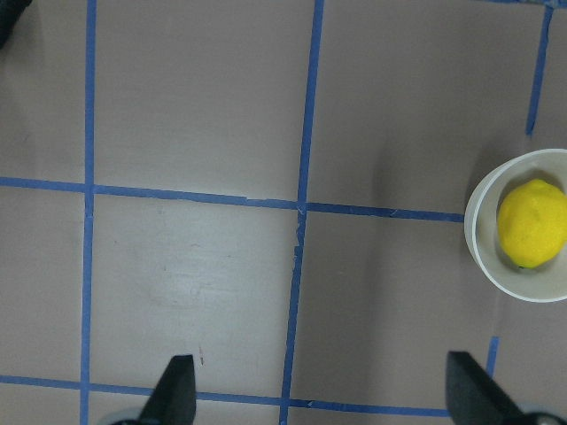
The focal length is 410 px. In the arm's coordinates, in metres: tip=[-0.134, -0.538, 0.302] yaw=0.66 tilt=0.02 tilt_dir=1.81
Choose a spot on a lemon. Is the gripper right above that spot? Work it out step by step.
Lemon: pixel (532, 214)
Going straight down, the gripper lands at: (296, 240)
Gap right in the image ≈ 0.232 m
Gap up in the image ≈ 0.029 m
Image right, in the arm's axes = (cos(yaw), sin(yaw)) = (cos(0.66), sin(0.66)) = (0.790, 0.613)
Image up, in the arm's axes = (-sin(yaw), cos(yaw)) = (-0.613, 0.790)
Move = gap right × image right + gap up × image up = 0.232 × (0.790, 0.613) + 0.029 × (-0.613, 0.790) = (0.166, 0.165) m
Goal = tip + move = (-0.134, -0.538) + (0.166, 0.165) = (0.032, -0.373) m
Distance to move = √(0.166² + 0.165²) = 0.234 m
Lined up (within 0.02 m)? 0.234 ≥ 0.02, so no
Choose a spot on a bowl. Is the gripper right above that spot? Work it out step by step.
Bowl: pixel (542, 283)
Going straight down, the gripper lands at: (296, 240)
Gap right in the image ≈ 0.254 m
Gap up in the image ≈ -0.045 m
Image right, in the arm's axes = (cos(yaw), sin(yaw)) = (cos(0.66), sin(0.66)) = (0.790, 0.613)
Image up, in the arm's axes = (-sin(yaw), cos(yaw)) = (-0.613, 0.790)
Move = gap right × image right + gap up × image up = 0.254 × (0.790, 0.613) + (-0.045) × (-0.613, 0.790) = (0.228, 0.120) m
Goal = tip + move = (-0.134, -0.538) + (0.228, 0.120) = (0.094, -0.418) m
Distance to move = √(0.228² + 0.120²) = 0.258 m
Lined up (within 0.02 m)? 0.258 ≥ 0.02, so no
